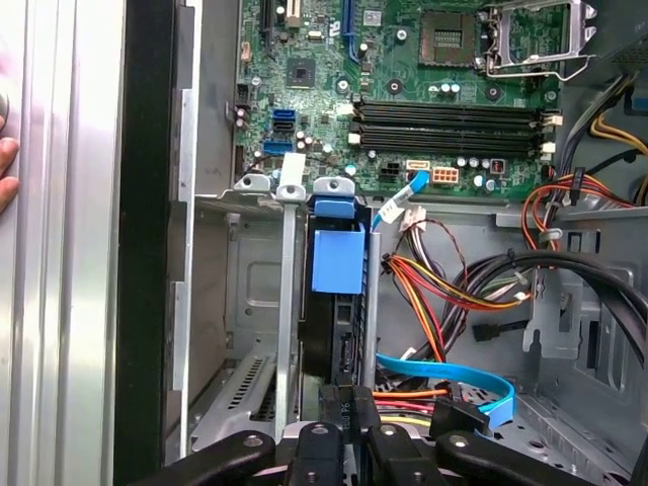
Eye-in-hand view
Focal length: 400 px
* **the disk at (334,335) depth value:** 0.174 metres
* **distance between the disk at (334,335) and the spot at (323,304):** 0.014 metres
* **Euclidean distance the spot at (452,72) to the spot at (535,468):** 0.283 metres
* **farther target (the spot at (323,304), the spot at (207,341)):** the spot at (207,341)
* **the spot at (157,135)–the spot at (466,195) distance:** 0.232 metres
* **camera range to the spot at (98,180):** 0.326 metres
